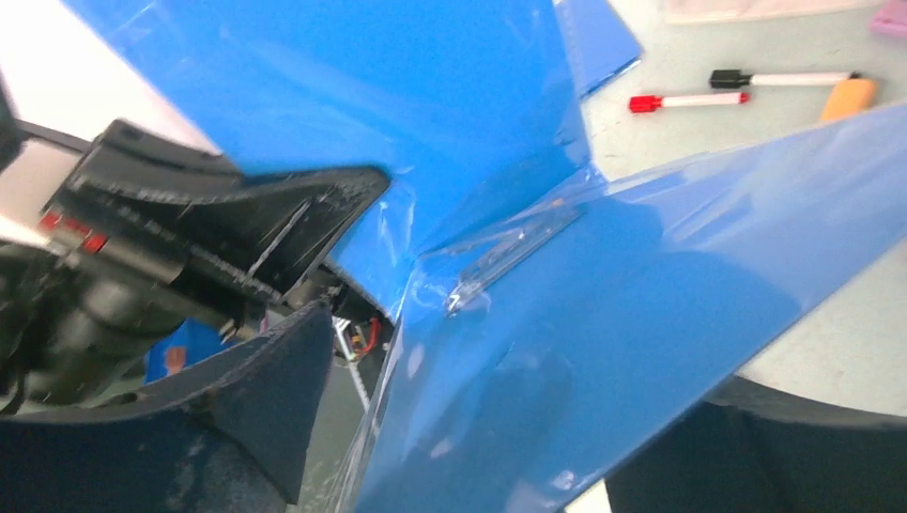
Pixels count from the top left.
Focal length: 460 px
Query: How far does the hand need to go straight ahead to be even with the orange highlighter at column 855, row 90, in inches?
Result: approx. 8.6 inches
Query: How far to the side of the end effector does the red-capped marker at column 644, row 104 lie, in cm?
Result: right: 18.5 centimetres
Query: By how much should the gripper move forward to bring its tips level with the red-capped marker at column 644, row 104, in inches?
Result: approx. 12.4 inches
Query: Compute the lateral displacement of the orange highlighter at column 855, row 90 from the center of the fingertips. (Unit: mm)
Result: right: 289 millimetres
